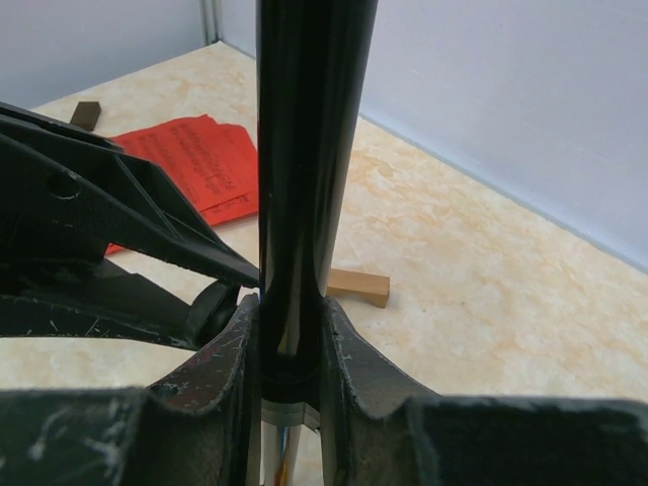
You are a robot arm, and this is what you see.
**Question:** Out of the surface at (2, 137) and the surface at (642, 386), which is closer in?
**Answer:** surface at (2, 137)

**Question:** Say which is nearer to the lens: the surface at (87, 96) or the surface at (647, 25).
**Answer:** surface at (647, 25)

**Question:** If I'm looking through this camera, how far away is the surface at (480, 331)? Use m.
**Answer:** 0.464

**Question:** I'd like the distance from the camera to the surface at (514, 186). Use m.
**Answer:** 0.628

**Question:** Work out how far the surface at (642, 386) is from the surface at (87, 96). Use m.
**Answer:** 0.826

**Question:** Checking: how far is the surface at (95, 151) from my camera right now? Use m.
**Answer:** 0.162

